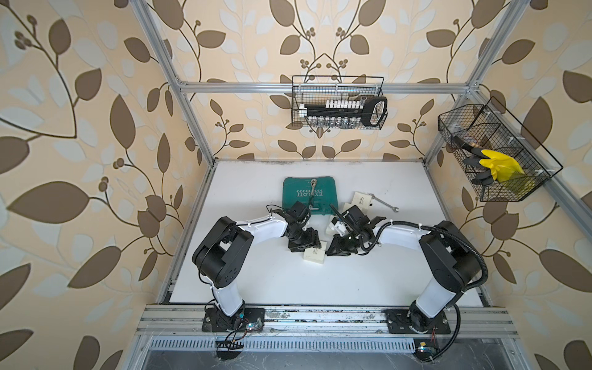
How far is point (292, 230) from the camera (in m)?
0.711
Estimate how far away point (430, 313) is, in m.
0.615
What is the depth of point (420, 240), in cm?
50.2
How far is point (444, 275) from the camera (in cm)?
47.9
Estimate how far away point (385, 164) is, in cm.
123.1
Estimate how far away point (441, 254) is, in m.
0.476
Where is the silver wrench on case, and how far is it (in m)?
(313, 182), 1.048 m
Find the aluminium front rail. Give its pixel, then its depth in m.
(154, 322), 0.759 m
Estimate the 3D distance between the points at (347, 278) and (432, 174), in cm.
78.2
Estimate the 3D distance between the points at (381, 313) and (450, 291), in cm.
36.1
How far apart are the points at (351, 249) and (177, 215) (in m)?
0.735
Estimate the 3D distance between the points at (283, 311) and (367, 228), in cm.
41.1
